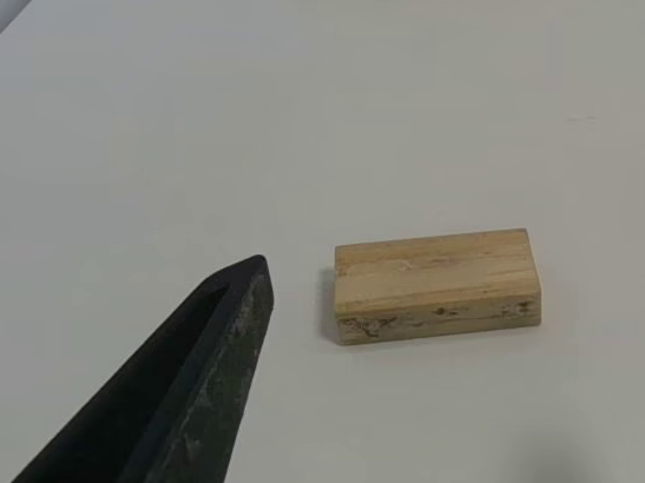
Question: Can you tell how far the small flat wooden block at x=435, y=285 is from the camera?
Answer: 8.8 in

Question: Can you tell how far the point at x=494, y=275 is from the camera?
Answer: 8.7 in

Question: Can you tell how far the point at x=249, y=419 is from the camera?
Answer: 8.7 in

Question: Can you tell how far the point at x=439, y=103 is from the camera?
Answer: 12.8 in

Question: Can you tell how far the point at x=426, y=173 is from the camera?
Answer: 11.4 in

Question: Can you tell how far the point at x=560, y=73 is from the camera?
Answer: 12.9 in

